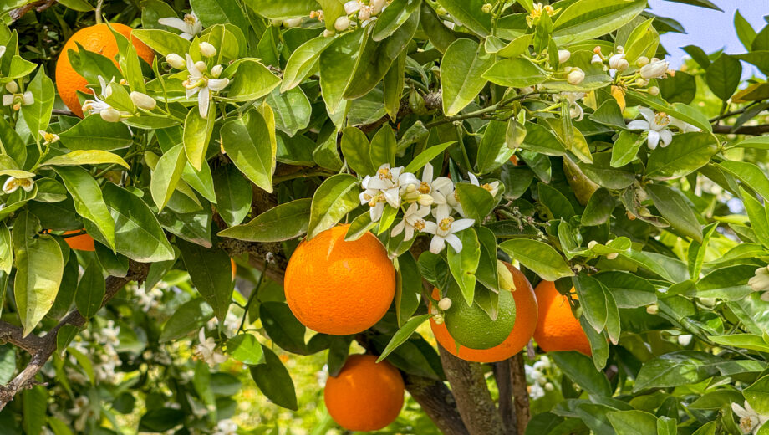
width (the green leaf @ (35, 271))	3.2 cm.
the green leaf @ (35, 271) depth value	80.5 cm.
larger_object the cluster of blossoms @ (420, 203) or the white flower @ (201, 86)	The cluster of blossoms.
